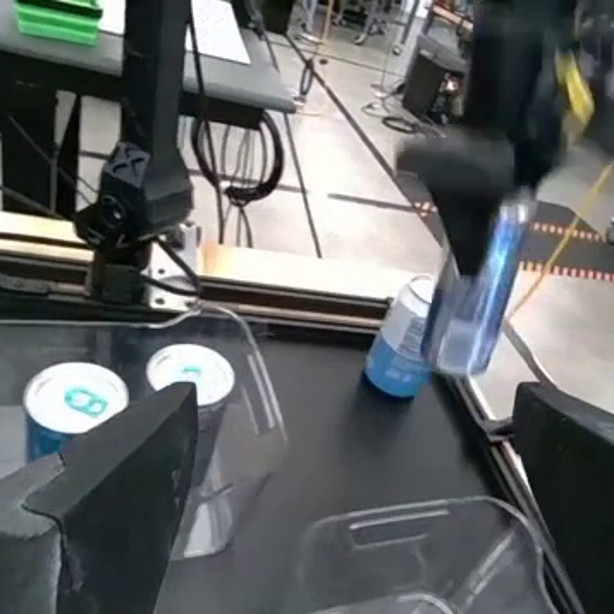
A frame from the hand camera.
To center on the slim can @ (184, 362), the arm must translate left.
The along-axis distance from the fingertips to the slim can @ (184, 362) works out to 9 in.
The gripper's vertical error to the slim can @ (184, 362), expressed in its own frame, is 4 in down.
